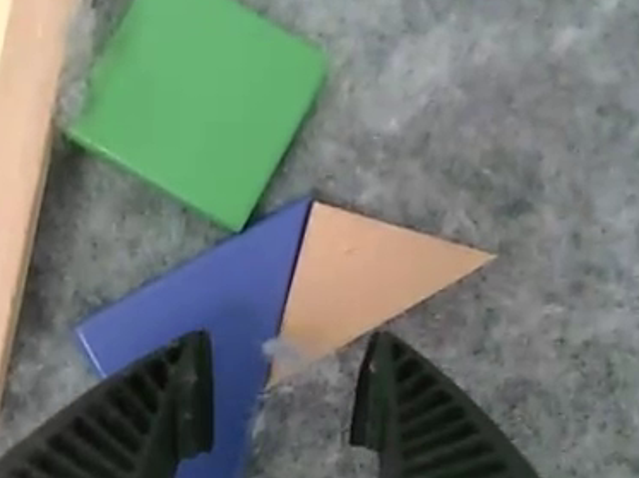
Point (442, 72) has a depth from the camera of 151 mm.
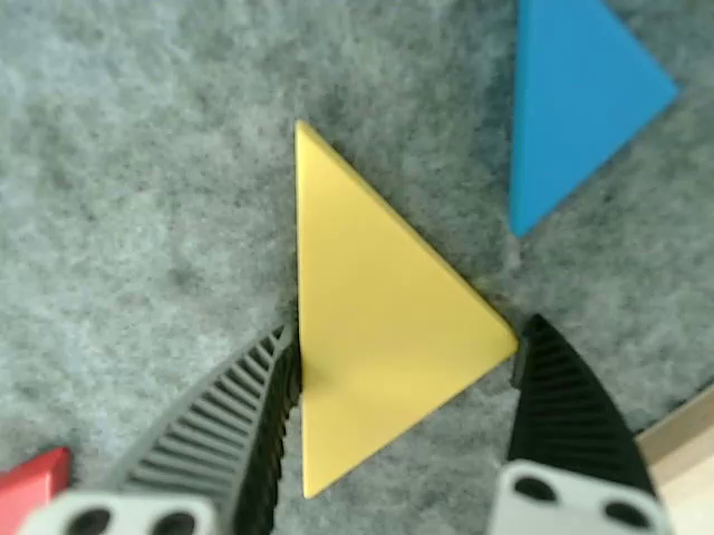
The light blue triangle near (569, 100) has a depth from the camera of 85 mm.
